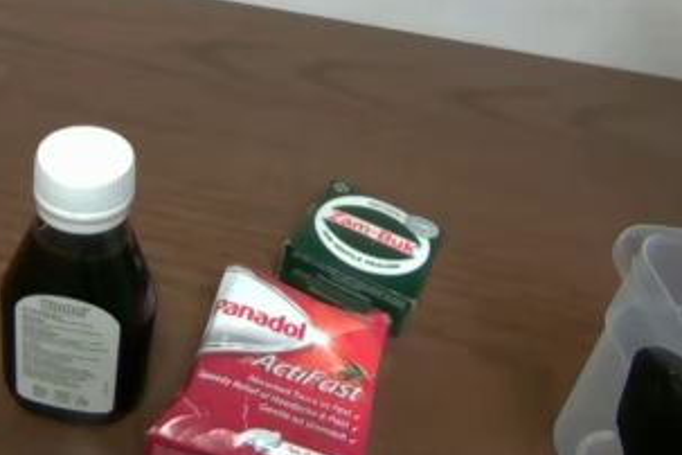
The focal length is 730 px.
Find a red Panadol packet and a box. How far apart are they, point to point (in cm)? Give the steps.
Red Panadol packet: at (259, 435), depth ~ 23.7 cm
Box: at (359, 253), depth ~ 33.1 cm
Difference across the image ~ 6.3 cm
Depth difference = 33.1 - 23.7 = 9.4 cm
Total distance = sqrt(difference across the image**2 + depth difference**2) = sqrt(6.3**2 + 9.4**2) = 11.3 cm
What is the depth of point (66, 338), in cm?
24.2
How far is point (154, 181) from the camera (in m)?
0.397
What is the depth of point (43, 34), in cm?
51.4
